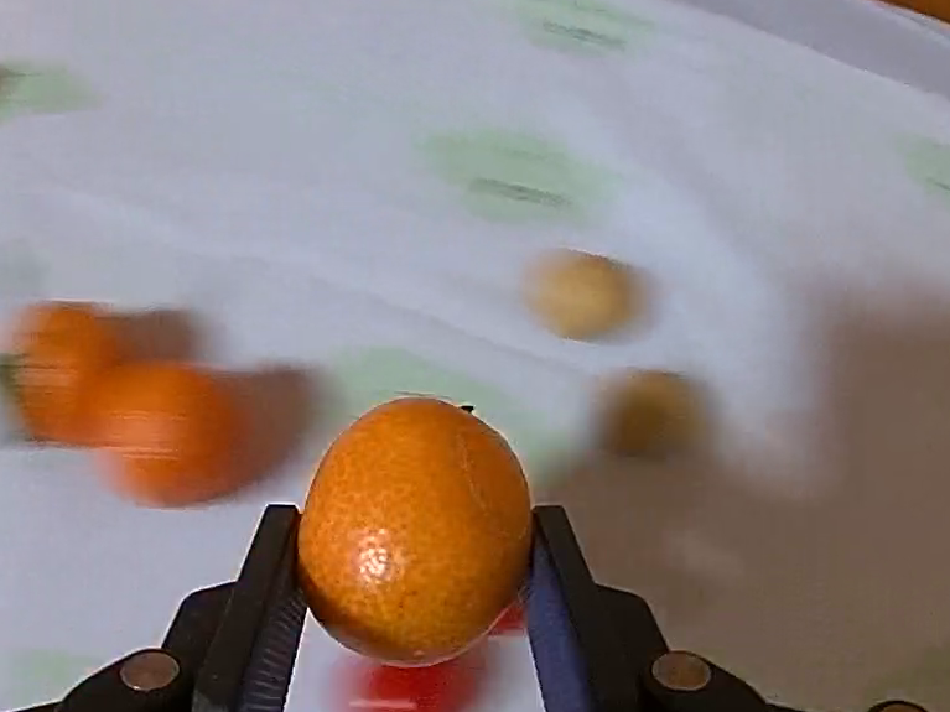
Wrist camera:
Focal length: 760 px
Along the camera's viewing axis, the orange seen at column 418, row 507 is 10.1cm out.
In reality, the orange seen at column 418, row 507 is 3.3cm wide.
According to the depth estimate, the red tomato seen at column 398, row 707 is 15.2cm from the camera.
